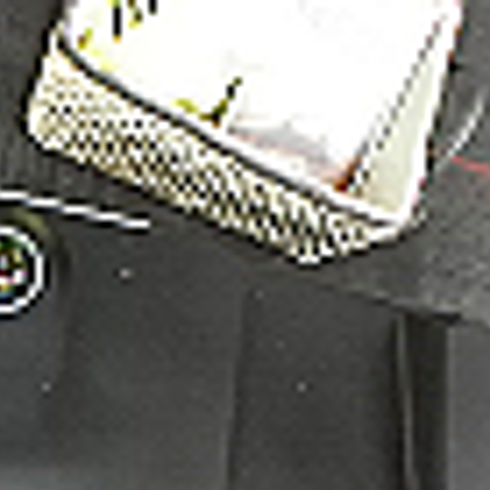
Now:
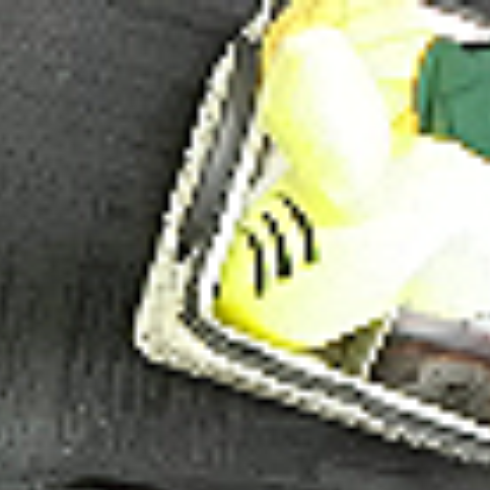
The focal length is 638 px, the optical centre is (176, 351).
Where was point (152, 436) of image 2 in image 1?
hidden
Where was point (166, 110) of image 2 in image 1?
out of view
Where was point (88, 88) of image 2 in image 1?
out of view
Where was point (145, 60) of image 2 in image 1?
out of view
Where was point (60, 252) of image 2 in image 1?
out of view
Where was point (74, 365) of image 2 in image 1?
out of view
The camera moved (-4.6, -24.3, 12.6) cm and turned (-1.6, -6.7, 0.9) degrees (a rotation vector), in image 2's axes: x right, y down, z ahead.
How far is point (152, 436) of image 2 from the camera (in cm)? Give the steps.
Same point in image 1: hidden, so can't triangulate
Estimated depth: about 56.1 cm
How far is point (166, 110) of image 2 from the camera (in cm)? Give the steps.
Same point in image 1: out of view, so can't triangulate
Estimated depth: about 57.2 cm
